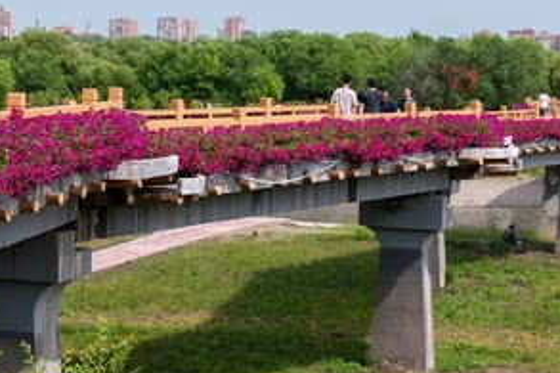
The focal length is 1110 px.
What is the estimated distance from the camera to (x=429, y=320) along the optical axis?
1164 inches

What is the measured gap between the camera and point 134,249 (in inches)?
1948

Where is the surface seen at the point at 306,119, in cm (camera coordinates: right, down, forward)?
(60, -149, 2459)

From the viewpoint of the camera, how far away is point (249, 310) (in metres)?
35.9

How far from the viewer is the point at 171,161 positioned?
731 inches

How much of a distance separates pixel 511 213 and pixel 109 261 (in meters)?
30.3

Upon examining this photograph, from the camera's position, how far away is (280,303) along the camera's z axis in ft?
122

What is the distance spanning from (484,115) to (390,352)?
883 centimetres

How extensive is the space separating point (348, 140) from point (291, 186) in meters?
1.69

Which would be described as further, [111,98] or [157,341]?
[157,341]

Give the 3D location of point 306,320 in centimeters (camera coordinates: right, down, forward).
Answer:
(83, 417, 3463)

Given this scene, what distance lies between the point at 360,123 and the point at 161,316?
12725mm

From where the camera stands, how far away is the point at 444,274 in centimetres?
4144

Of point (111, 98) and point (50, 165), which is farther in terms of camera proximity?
point (111, 98)

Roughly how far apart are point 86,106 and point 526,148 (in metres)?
22.4

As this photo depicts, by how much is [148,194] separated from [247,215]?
173 inches

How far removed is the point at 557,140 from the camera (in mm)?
40533

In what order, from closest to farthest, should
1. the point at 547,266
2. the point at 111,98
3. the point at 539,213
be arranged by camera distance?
the point at 111,98 → the point at 547,266 → the point at 539,213

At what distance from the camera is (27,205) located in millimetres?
15614

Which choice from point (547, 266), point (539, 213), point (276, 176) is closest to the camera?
point (276, 176)

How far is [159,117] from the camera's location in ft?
68.3

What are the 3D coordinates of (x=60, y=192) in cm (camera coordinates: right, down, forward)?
(-324, 8, 1633)

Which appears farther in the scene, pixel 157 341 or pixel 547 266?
pixel 547 266
